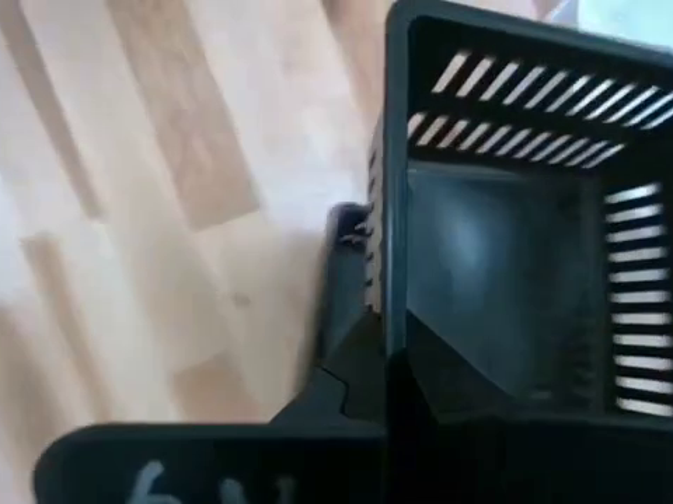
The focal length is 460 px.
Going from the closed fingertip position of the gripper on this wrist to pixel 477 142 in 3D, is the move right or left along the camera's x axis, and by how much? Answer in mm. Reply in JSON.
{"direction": "right", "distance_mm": 43}

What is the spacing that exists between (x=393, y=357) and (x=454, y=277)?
3.75 inches

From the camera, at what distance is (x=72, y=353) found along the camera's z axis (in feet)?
0.826

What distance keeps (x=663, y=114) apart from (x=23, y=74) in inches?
12.51

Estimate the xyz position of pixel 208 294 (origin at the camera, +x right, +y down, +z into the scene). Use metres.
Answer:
(-0.079, 0.026, 0.277)

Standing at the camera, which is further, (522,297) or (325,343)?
(325,343)

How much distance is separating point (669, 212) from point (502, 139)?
66 mm

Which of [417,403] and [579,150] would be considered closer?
[417,403]

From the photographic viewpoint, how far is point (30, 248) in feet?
0.825

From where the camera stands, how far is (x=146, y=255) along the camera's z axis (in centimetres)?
26.9

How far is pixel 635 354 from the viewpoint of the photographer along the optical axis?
17.4 centimetres

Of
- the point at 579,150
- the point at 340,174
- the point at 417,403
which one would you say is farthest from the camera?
the point at 340,174

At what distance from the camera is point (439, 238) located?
173 millimetres

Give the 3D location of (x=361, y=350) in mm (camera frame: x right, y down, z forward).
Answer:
(4, 18, 82)

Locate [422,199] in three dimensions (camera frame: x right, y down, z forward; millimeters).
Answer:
(33, -20, 174)

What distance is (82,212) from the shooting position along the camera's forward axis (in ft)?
0.857

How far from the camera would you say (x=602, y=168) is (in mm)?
185

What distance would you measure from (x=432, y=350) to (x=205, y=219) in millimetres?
227

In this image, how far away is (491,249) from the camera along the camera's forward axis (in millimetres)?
178

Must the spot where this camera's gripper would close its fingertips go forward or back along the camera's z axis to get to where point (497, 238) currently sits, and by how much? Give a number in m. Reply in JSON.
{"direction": "forward", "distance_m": 0.070}

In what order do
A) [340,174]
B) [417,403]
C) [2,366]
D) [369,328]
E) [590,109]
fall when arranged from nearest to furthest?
[417,403] < [369,328] < [590,109] < [2,366] < [340,174]

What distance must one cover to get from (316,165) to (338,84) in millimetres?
63

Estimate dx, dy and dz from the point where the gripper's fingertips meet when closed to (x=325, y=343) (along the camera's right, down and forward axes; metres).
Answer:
(-0.016, 0.040, 0.180)

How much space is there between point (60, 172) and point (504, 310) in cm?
25.1

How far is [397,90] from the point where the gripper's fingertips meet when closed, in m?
0.057

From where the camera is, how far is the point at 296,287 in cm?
29.4

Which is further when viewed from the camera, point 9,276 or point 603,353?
point 9,276
